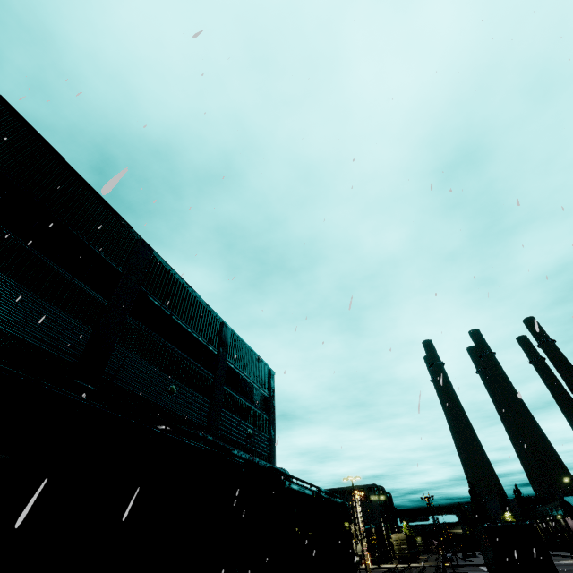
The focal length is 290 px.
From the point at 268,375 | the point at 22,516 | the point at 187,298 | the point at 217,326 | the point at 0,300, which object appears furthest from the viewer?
the point at 268,375

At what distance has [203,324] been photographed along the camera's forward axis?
1812cm

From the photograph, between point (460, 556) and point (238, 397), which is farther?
point (460, 556)

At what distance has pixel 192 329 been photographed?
667 inches

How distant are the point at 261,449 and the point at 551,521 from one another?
8372cm

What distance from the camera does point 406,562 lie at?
54.8 metres

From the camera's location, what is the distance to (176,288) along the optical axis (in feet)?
54.4

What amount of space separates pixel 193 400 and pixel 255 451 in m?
7.45

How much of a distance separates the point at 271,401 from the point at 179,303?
40.9 ft

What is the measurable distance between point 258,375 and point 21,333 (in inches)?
663

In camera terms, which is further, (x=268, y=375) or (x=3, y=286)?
(x=268, y=375)

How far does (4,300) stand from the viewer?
859cm

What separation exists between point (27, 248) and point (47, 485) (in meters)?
7.34

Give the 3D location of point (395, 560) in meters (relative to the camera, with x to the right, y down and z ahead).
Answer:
(24.80, 62.56, 65.31)

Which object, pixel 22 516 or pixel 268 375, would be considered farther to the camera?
pixel 268 375

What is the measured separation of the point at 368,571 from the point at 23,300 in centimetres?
4778

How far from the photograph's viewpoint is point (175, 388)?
544 inches

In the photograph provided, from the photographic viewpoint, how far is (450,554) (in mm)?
34562

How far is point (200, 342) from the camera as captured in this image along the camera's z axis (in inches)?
687

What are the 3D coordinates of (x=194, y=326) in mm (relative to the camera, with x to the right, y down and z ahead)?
(-5500, 2388, 17172)

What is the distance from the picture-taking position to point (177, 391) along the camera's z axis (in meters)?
14.3

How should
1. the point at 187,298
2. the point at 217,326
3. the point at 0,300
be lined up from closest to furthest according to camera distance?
the point at 0,300
the point at 187,298
the point at 217,326

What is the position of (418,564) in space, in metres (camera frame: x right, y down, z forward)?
(22.70, 47.79, 49.25)
